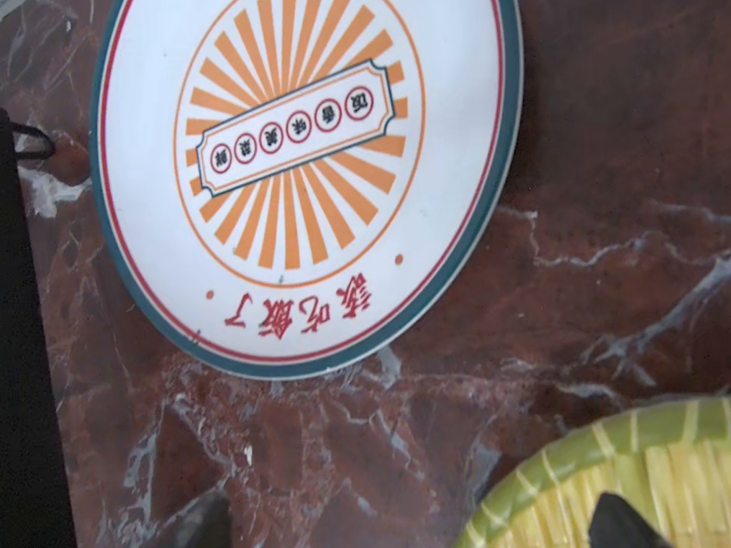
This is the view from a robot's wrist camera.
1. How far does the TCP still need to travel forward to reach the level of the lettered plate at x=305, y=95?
Approximately 12.2 centimetres
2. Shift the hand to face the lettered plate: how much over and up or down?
4.0 centimetres to the left and 5.1 centimetres up
